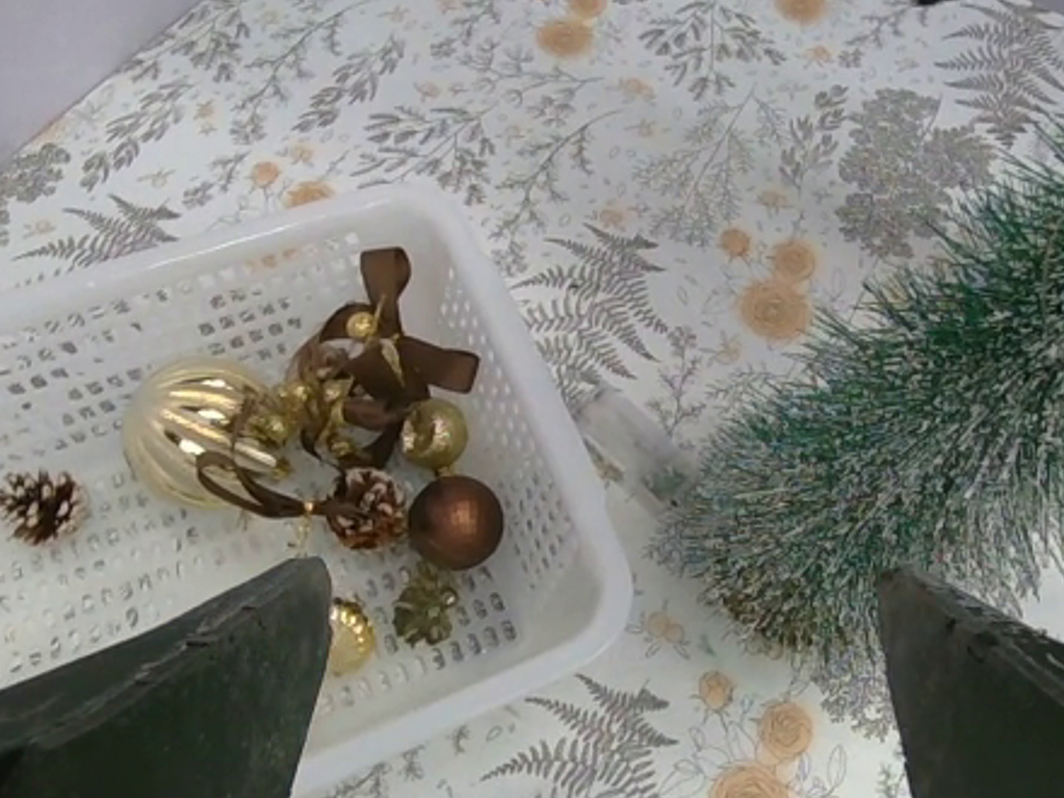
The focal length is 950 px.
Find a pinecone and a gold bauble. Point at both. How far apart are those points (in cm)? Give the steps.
Pinecone: pixel (39, 506), depth ≈ 45.8 cm
Gold bauble: pixel (431, 438), depth ≈ 48.7 cm
Difference in the image plane ≈ 19.0 cm
Depth difference = 48.7 - 45.8 = 2.9 cm
Distance = √(difference in the image plane² + depth difference²) = √(19.0² + 2.9²) = 19.2 cm
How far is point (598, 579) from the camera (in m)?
0.395
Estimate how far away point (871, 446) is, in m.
0.324
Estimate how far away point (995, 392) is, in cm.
26.7
